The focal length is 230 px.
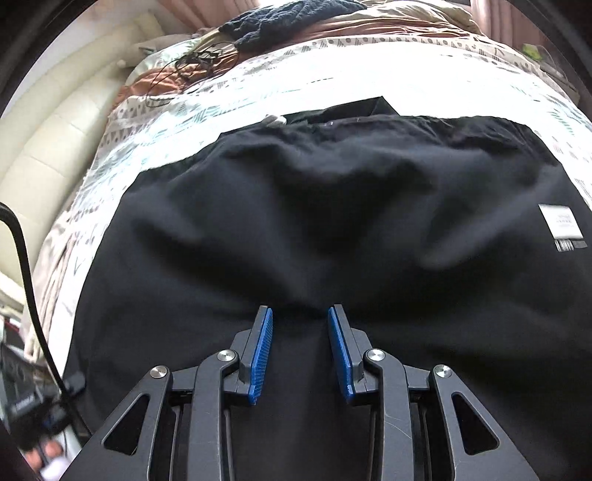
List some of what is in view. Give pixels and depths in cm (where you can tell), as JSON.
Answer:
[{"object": "tangled black cable", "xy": [192, 63]}, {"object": "black garment", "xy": [333, 222], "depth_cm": 12.6}]

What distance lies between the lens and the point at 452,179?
0.106m

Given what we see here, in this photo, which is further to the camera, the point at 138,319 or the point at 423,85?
the point at 423,85

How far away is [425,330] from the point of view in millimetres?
97

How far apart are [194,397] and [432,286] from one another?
0.113 metres

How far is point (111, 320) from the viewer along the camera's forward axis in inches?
5.23

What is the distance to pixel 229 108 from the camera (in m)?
0.325

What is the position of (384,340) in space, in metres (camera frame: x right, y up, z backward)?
(0.043, -0.043, -0.103)

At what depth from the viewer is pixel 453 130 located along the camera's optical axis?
129 millimetres

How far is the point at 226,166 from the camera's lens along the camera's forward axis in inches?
5.95

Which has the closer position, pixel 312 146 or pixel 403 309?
pixel 403 309

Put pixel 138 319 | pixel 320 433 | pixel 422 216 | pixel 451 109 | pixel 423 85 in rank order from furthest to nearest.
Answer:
1. pixel 423 85
2. pixel 451 109
3. pixel 138 319
4. pixel 422 216
5. pixel 320 433

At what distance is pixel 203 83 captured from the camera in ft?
1.654

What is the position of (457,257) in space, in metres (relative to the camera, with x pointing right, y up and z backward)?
(0.081, -0.001, -0.097)

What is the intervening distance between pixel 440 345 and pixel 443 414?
5.4 centimetres

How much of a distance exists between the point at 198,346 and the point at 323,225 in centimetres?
10.5

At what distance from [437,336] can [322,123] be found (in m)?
0.173

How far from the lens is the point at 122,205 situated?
191mm
